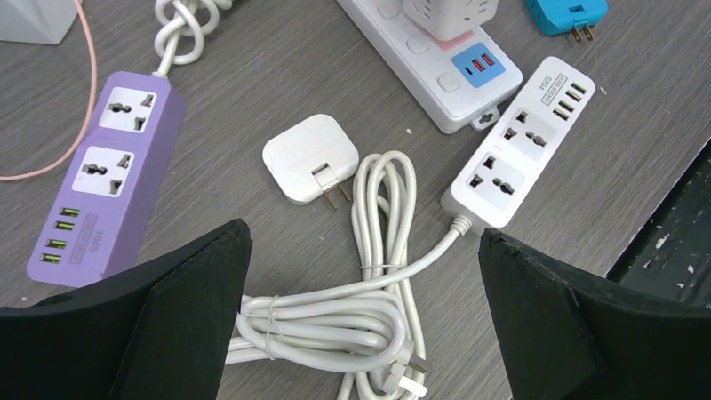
(1) Tell me the name of whichever is farther from the gripper's fingertips, the flat white plug at pixel column 307, row 155 or the short white power strip at pixel column 519, row 143.
Solution: The short white power strip.
(2) Given the short white power strip at pixel column 519, row 143, is the purple power strip at pixel column 111, row 179 left or right of it in the image?
Solution: Left.
(3) Looking at this image, if the gripper moves 20 cm forward, will the fingertips travel beyond the purple power strip at pixel column 111, row 179? (yes/no)
Solution: Yes.
